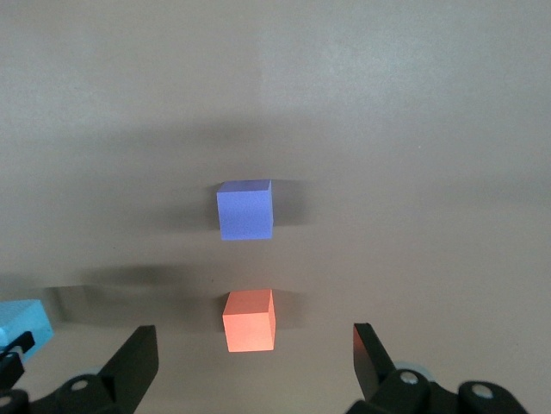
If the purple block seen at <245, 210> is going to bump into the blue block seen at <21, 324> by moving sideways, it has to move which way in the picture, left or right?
Left

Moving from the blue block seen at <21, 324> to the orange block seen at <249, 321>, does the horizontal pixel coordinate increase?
Yes

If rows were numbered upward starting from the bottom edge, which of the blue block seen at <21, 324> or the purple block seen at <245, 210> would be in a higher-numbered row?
The purple block

